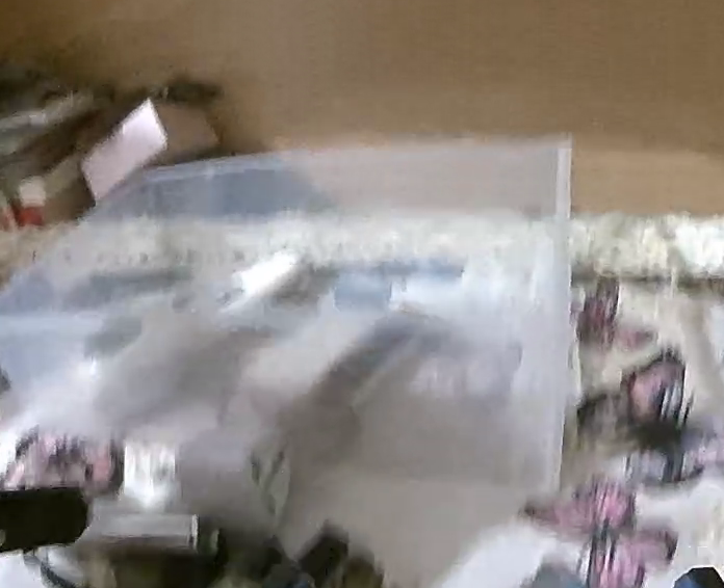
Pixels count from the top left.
Relative to the camera, is point column 419, row 198 nearer than point column 653, row 568? Return a boolean.
False
Relative to the camera, is point column 306, row 118 nearer than point column 594, row 474? Return a boolean.
False
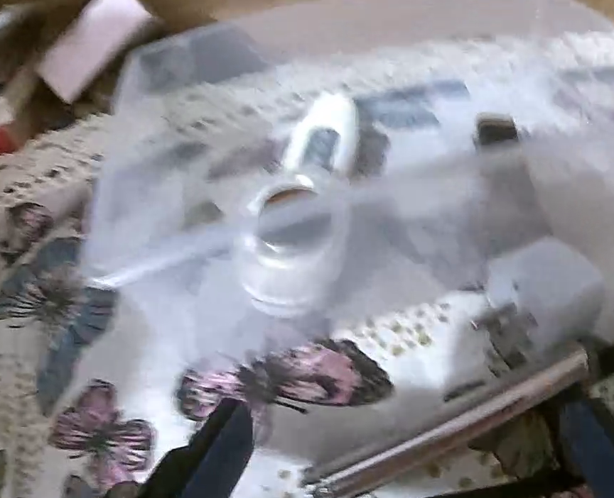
Relative to the camera, is point column 418, row 36 nearer than point column 600, row 104? Return a boolean.
False
Relative to the camera, is point column 94, row 35 nearer than point column 416, row 364? Return a boolean.
False
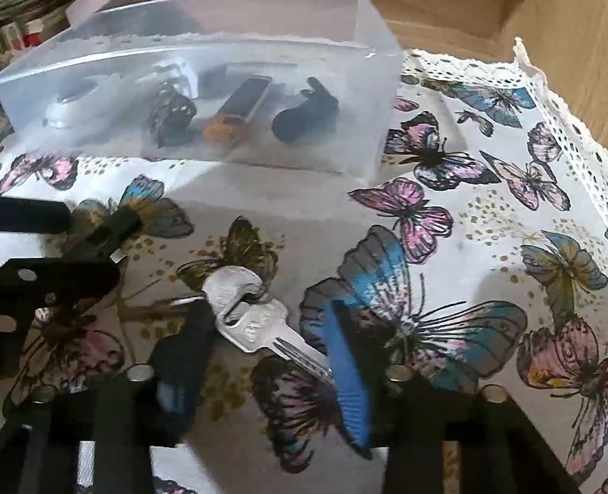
Relative to the camera, is point column 223, row 59 nearer than point column 448, row 18? Return a boolean.
True
Relative to the camera, is point column 140, row 337 nearer than point column 504, row 162? Return a boolean.
True
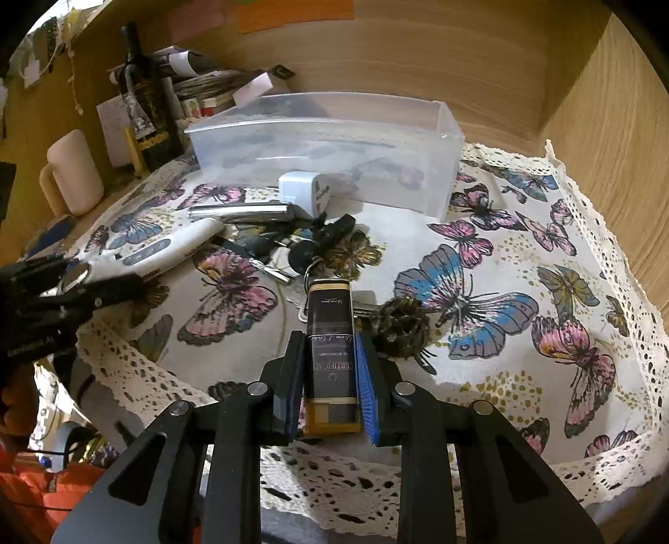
Relative to the camera, is point column 396, row 273 nearer than point column 330, row 346? Return a boolean.
False
Relative to the camera, is point column 363, row 478 nearer than point column 250, row 192? Return a boolean.
True
